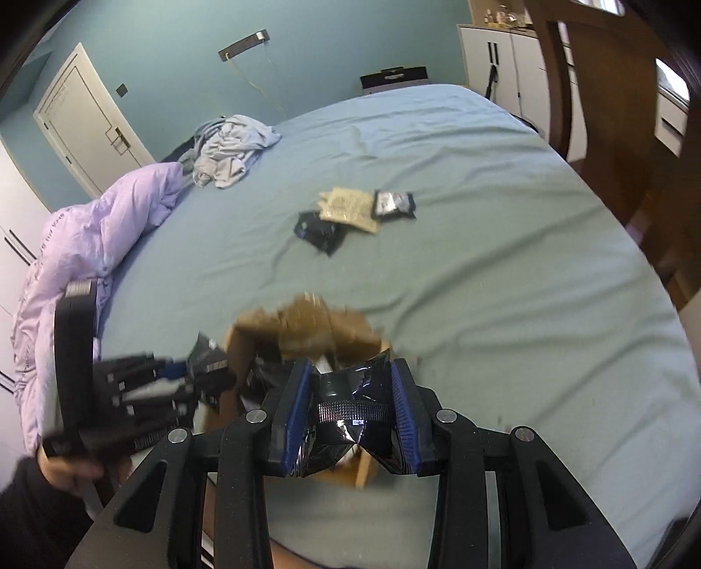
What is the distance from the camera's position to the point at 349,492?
20.7cm

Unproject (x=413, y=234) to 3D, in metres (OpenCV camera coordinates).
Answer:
(0.087, -0.086, 0.351)

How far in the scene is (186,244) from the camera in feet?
1.88

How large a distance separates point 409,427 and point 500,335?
0.21 meters

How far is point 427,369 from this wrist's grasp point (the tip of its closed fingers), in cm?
14.6

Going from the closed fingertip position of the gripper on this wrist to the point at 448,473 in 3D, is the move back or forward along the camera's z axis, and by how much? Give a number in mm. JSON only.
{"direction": "back", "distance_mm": 70}

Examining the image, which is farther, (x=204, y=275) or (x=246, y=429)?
(x=204, y=275)

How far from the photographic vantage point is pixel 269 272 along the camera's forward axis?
15.87 inches

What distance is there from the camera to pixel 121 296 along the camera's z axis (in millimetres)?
592

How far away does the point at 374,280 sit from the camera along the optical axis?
1.085 ft

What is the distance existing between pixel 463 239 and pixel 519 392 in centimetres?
19.9

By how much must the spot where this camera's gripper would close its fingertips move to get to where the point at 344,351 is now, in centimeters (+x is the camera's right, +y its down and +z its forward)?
(-0.5, 1.3, 12.8)

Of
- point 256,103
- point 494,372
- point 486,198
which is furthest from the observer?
point 256,103

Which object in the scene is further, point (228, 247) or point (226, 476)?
point (228, 247)

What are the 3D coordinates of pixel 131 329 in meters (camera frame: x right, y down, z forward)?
(-0.493, 0.068, 0.473)

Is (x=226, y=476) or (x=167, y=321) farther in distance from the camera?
(x=167, y=321)

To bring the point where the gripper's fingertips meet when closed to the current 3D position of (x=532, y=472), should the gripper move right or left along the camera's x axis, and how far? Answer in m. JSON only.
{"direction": "right", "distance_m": 0.051}

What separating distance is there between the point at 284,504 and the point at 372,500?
0.09 metres

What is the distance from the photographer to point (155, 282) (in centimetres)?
53.4

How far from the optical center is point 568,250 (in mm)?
256

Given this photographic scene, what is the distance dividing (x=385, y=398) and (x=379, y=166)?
1.524 feet

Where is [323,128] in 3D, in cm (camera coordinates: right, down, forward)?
(-7.5, -50.6, 69.2)

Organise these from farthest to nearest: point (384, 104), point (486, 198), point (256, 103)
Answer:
1. point (256, 103)
2. point (384, 104)
3. point (486, 198)

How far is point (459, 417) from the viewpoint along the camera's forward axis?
8.1cm

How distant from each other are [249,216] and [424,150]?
38.0 centimetres

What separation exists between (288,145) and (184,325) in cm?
58.3

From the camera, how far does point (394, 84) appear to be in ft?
4.11
